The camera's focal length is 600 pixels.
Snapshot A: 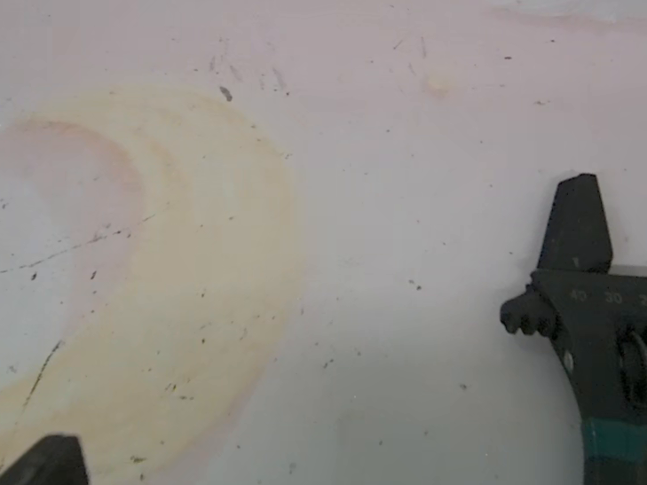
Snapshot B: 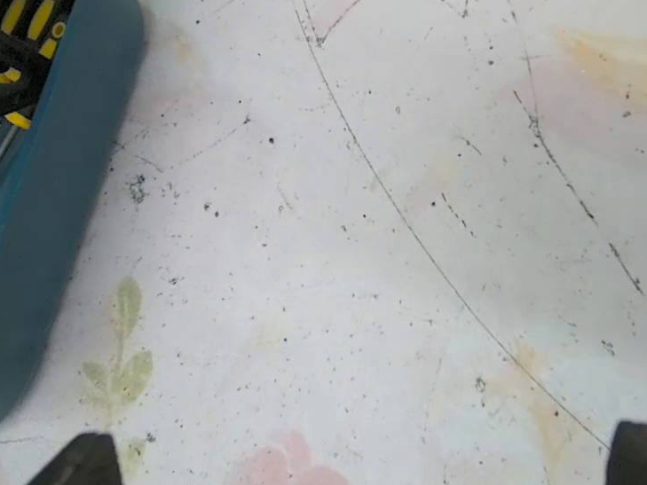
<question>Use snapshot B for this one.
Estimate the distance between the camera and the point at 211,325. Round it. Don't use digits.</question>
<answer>Eleven inches.</answer>
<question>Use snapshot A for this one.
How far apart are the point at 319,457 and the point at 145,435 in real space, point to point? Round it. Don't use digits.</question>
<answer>Two inches.</answer>
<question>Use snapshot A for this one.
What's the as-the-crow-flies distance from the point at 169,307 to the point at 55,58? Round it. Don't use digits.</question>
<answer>Five inches.</answer>
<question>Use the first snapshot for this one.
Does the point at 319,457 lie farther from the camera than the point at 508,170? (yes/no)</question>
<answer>No.</answer>
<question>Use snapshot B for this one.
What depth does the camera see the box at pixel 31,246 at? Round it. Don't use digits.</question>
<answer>Ten inches.</answer>
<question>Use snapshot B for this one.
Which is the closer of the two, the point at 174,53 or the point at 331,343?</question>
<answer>The point at 331,343.</answer>
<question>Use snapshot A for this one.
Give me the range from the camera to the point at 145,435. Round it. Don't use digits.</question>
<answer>Seven inches.</answer>
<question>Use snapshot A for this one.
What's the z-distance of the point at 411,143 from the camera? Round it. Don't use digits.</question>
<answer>Nine inches.</answer>
